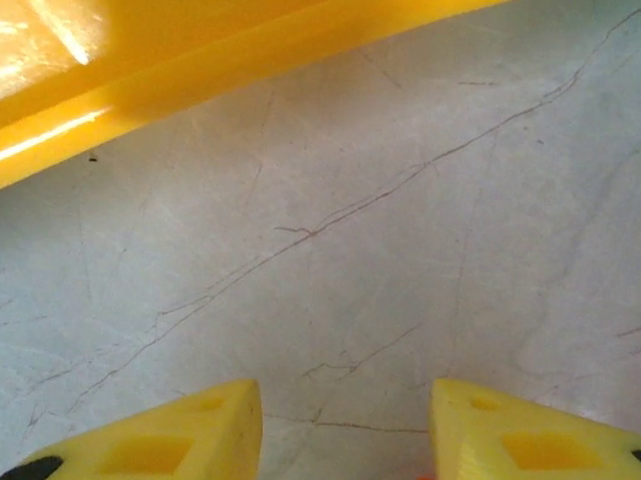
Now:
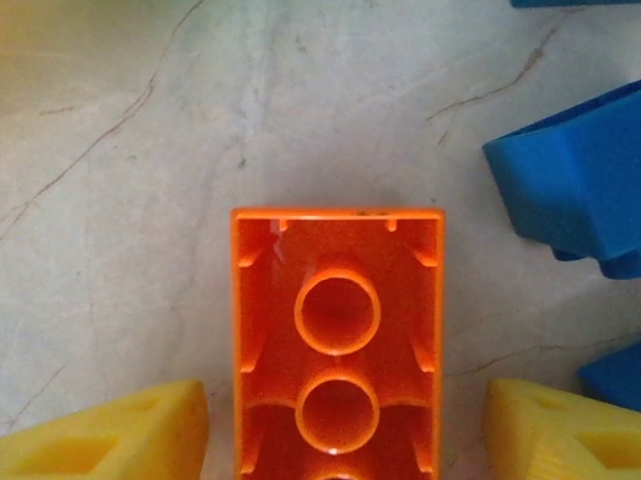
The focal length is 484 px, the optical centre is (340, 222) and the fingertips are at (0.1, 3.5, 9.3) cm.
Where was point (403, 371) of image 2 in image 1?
out of view
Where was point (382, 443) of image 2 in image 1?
out of view
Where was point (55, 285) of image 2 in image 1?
[431, 247]
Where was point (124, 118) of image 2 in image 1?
[541, 103]
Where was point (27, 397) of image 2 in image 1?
[374, 347]
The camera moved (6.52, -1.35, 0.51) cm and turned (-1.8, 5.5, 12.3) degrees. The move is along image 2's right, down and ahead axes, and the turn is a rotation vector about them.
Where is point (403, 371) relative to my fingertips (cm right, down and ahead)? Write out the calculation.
Match in image 1: out of view, so can't triangulate
Depth by eye ≈ 8.7 cm
Right of the camera = (x - centre x) × depth / focal length = (403 - 340) × 8.7 / 484 = 1.1 cm
Down from the camera = (y - centre y) × depth / focal length = (371 - 222) × 8.7 / 484 = 2.7 cm
Offset = (right, down, depth) - fingertips = (1.1, 2.7, 8.7) - (0.1, 3.5, 9.3) = (1.0, -0.8, -0.6) cm
Between the fingers? maybe
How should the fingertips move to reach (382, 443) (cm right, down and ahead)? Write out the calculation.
Match in image 1: out of view, so can't triangulate
Depth by eye ≈ 8.7 cm
Right of the camera = (x - centre x) × depth / focal length = (382 - 340) × 8.7 / 484 = 0.8 cm
Down from the camera = (y - centre y) × depth / focal length = (443 - 222) × 8.7 / 484 = 4.0 cm
Offset = (right, down, depth) - fingertips = (0.8, 4.0, 8.7) - (0.1, 3.5, 9.3) = (0.7, 0.5, -0.6) cm
Between the fingers? yes
